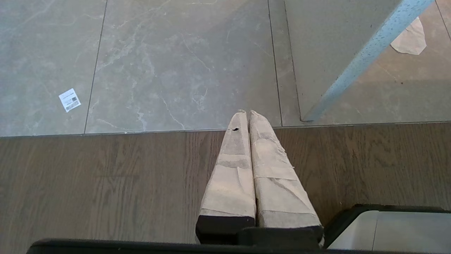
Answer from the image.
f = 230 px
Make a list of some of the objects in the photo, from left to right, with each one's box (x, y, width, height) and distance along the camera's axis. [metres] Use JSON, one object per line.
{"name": "white paper label", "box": [59, 88, 22, 25], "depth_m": 0.756}
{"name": "beige paper scrap", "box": [390, 17, 36, 38], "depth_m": 0.794}

